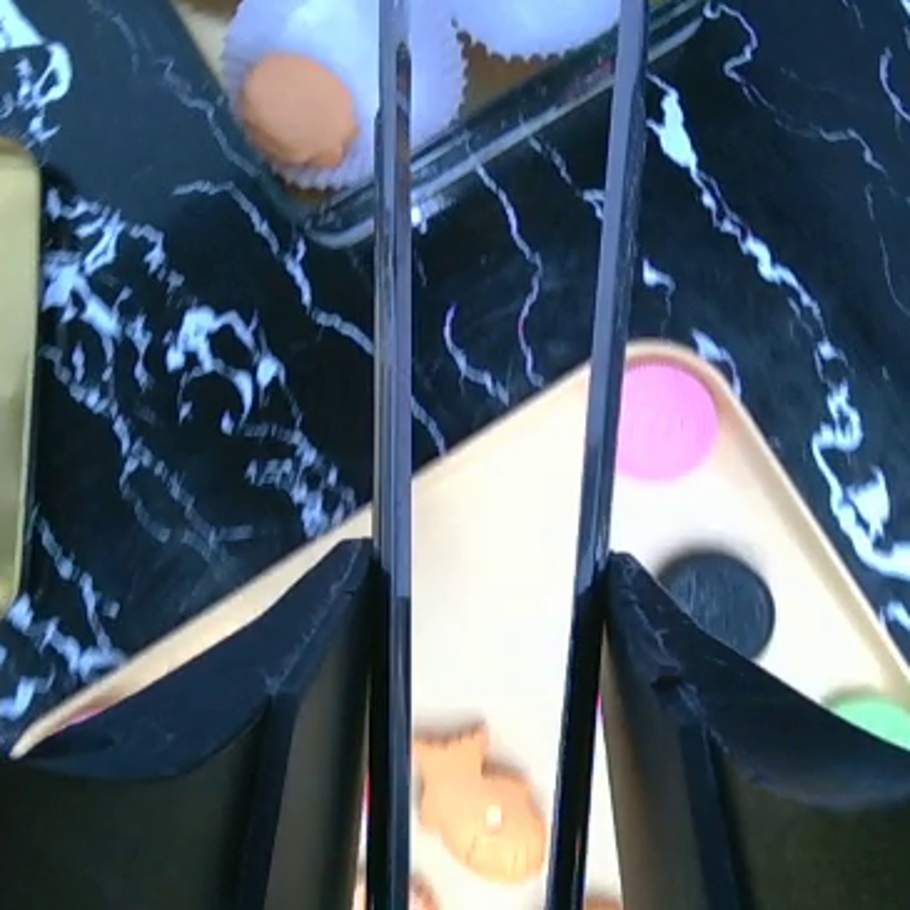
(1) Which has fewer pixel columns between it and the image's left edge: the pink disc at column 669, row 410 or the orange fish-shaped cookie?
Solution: the orange fish-shaped cookie
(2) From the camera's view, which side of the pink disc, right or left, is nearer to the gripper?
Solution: left
